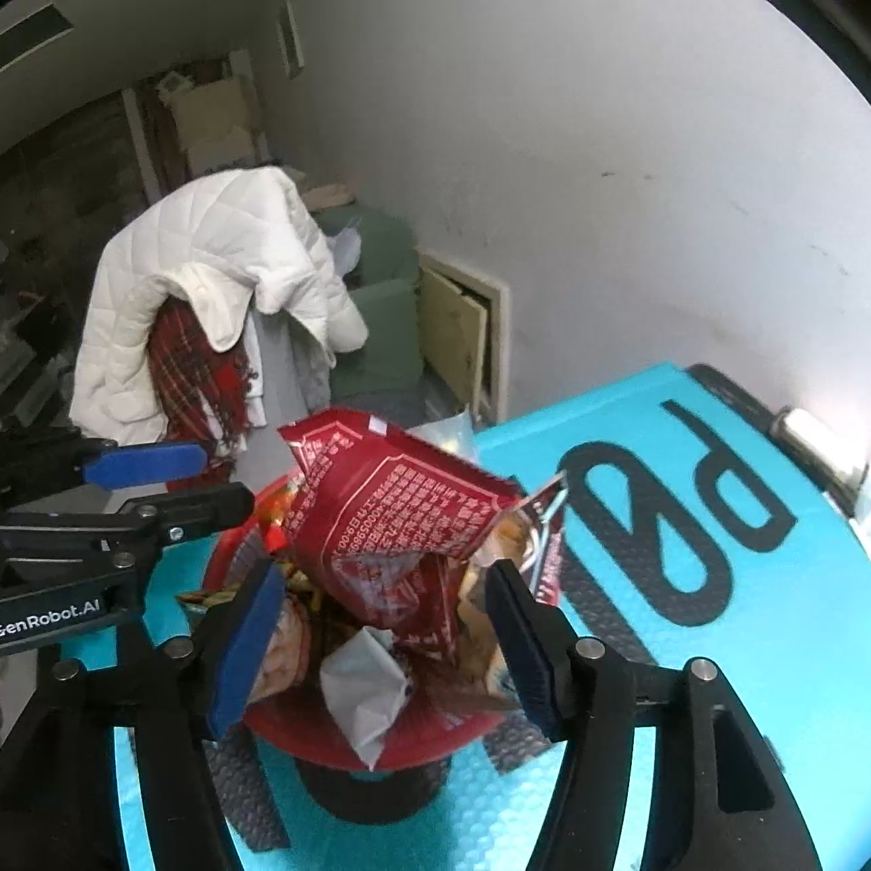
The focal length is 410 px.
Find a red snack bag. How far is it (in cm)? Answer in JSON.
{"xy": [394, 510], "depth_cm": 12.2}
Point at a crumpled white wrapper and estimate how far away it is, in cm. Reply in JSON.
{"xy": [364, 691], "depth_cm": 13.6}
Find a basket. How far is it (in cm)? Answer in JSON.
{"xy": [427, 738], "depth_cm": 13.5}
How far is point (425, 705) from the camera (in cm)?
14.3
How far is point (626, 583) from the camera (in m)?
0.22
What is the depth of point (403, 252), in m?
1.01
